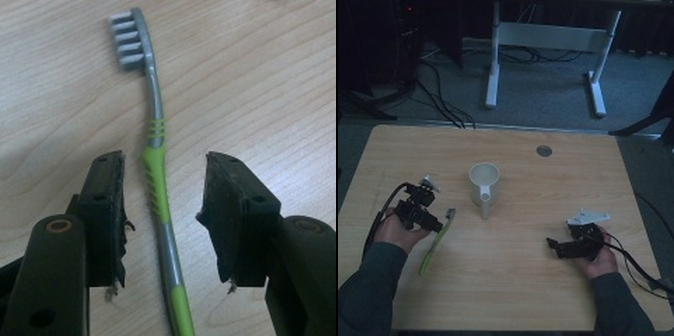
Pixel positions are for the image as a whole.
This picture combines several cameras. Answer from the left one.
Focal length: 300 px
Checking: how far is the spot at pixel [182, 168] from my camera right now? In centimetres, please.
16.1 cm
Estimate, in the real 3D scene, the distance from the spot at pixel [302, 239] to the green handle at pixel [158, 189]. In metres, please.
0.085 m
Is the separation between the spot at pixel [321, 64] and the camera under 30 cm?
yes
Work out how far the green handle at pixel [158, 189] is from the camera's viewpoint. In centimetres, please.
14.7 cm
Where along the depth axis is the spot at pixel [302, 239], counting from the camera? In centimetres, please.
6.9 cm
